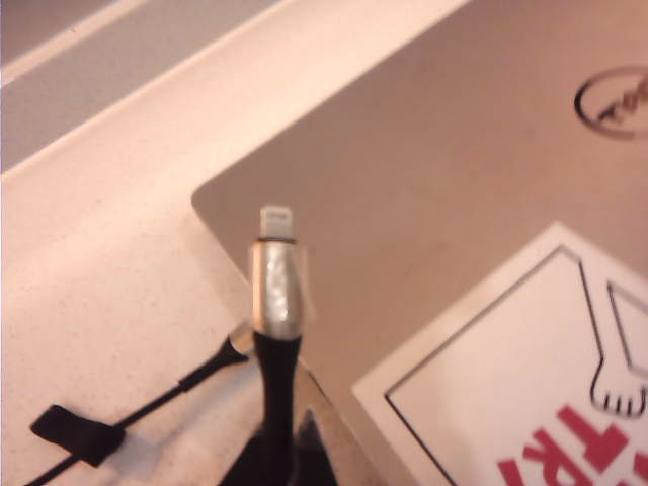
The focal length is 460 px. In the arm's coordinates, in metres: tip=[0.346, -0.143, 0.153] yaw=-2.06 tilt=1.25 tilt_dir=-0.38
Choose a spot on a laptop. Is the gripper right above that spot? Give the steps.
Laptop: at (500, 127)
Going straight down, the gripper lands at: (287, 428)
Error right in the image ~ 0.070 m
Error up in the image ~ 0.132 m
Image right, in the arm's axes = (cos(yaw), sin(yaw)) = (cos(-2.06), sin(-2.06)) = (-0.470, -0.883)
Image up, in the arm's axes = (-sin(yaw), cos(yaw)) = (0.883, -0.470)
Move = error right * image right + error up * image up = 0.070 * (-0.470, -0.883) + 0.132 * (0.883, -0.470) = (0.084, -0.124) m
Goal = tip + move = (0.346, -0.143) + (0.084, -0.124) = (0.430, -0.267) m
Distance to move = sqrt(0.084**2 + (-0.124)**2) = 0.150 m
Lined up (within 0.02 m)? 0.150 >= 0.02, so no
